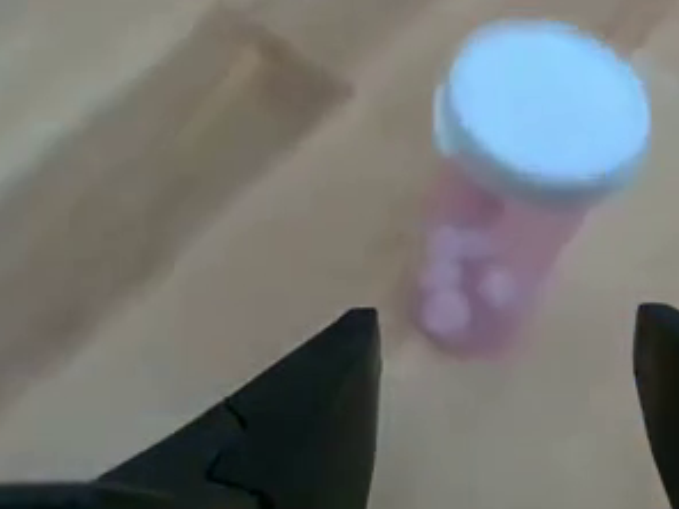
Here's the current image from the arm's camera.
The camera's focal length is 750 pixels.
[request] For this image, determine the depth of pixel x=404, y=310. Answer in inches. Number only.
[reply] 5.6
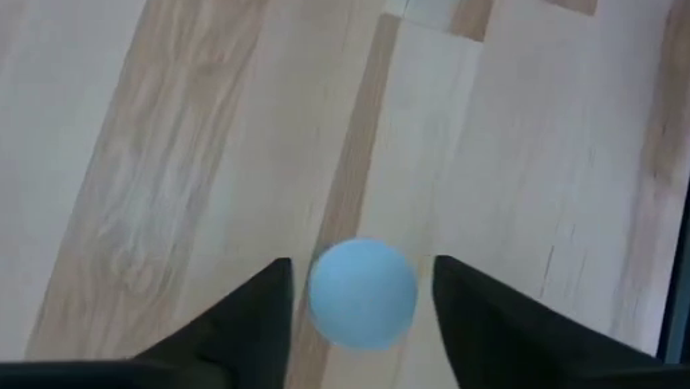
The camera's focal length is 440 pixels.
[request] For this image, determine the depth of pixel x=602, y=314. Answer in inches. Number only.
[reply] 6.8
